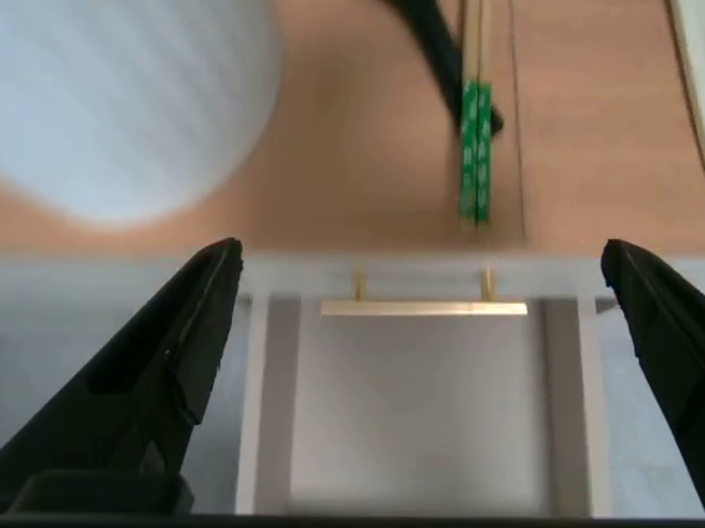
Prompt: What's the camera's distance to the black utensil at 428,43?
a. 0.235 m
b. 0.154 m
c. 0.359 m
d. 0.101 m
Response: a. 0.235 m

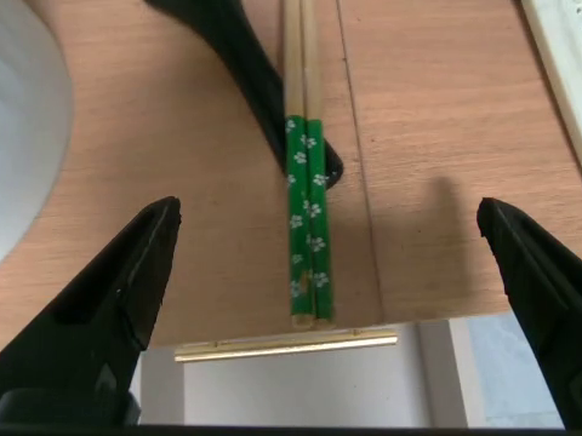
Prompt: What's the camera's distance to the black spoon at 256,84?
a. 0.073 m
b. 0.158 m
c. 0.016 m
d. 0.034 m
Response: b. 0.158 m

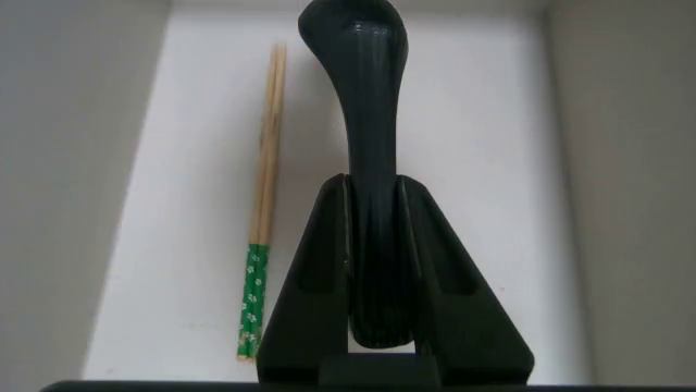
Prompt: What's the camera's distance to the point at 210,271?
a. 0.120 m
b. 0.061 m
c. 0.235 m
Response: c. 0.235 m

